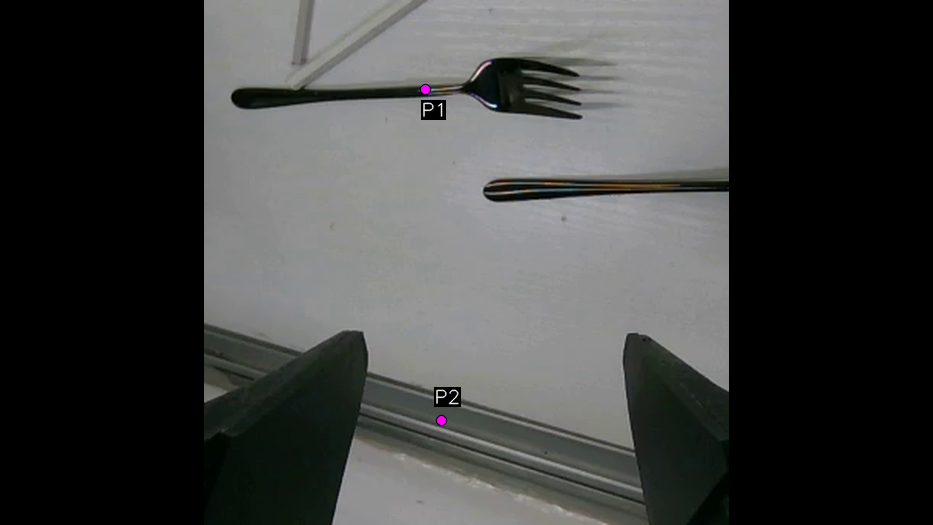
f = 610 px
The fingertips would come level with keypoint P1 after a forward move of sixteen centimetres.
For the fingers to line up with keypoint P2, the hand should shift four centimetres to the left.
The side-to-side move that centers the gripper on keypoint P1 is four centimetres to the left.
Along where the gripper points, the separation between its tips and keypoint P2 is ten centimetres.
